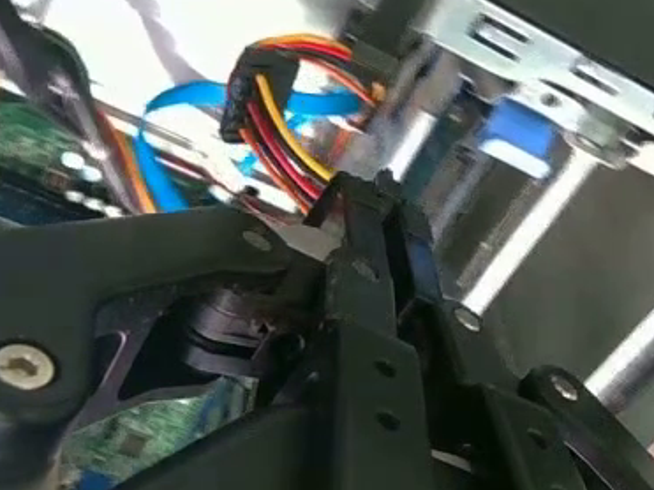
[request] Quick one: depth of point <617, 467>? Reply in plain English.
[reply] Maybe 0.102 m.
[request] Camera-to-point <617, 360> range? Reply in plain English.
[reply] Close to 0.190 m.
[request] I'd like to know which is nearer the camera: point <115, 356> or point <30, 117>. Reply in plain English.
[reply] It looks like point <115, 356> is nearer.
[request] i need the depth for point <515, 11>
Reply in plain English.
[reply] 0.139 m from the camera.
